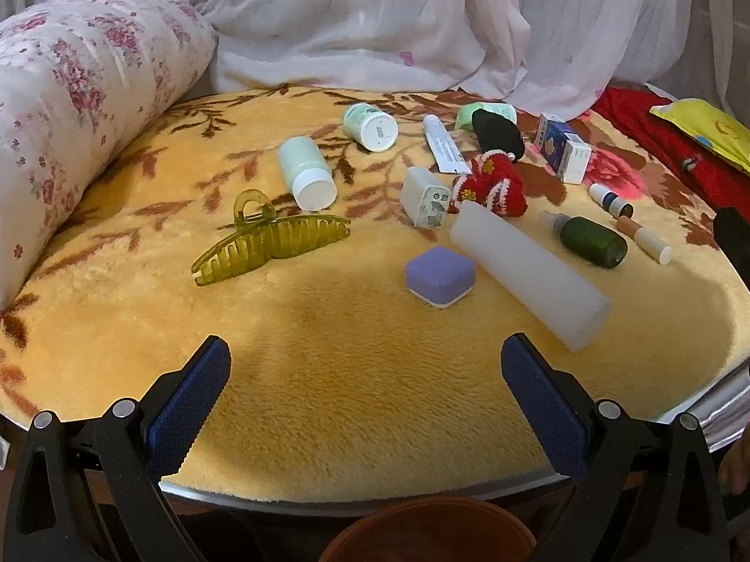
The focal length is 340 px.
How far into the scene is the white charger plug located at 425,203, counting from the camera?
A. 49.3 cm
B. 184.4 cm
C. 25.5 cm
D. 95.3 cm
C
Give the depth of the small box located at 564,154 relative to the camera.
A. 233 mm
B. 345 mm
B
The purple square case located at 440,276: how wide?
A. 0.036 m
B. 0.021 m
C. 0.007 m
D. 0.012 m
A
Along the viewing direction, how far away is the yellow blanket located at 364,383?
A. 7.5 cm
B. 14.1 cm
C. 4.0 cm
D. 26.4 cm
B
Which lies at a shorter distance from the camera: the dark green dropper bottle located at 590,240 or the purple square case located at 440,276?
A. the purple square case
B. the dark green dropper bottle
A
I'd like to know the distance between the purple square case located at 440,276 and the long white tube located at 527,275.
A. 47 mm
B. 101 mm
A
